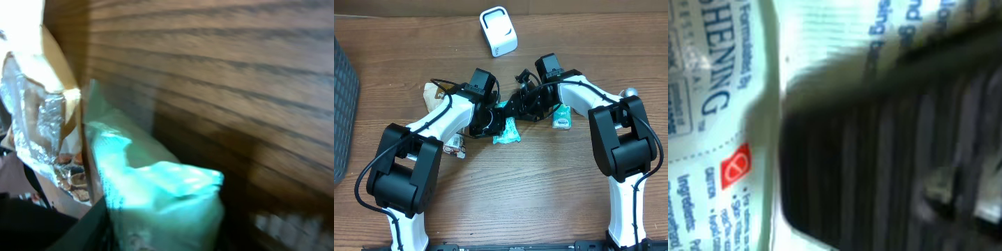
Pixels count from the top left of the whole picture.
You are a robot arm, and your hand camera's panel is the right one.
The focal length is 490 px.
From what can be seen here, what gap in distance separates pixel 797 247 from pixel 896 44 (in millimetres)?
41

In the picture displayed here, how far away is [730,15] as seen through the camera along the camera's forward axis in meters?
0.066

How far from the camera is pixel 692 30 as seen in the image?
0.065 metres

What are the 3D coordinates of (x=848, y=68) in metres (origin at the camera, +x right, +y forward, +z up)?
(0.002, 0.081, 0.009)

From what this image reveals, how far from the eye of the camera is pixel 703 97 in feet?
0.226

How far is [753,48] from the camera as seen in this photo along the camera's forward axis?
0.070 m

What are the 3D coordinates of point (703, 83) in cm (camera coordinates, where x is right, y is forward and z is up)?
(-1.9, 6.8, 0.6)

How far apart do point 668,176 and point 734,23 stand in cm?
2.5

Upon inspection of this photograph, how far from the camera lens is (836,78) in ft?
0.265

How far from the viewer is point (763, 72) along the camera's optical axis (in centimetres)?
7.2

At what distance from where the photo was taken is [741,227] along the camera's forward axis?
0.082 meters

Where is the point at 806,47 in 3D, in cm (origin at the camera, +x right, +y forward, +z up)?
(-0.5, 7.5, 1.2)

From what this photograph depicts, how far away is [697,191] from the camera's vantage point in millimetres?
75

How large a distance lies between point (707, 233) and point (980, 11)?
57 mm

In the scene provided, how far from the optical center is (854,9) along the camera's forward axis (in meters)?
0.077
